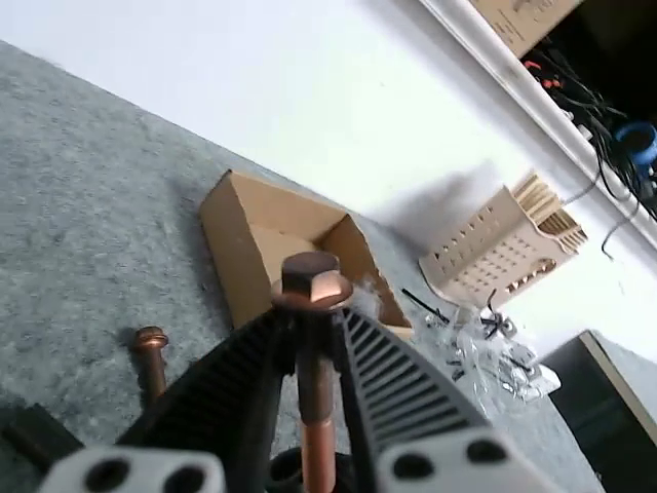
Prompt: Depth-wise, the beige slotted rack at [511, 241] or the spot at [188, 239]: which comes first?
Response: spot at [188, 239]

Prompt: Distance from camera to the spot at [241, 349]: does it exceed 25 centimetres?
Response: no

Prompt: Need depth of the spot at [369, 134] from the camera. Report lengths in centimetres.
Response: 55.3

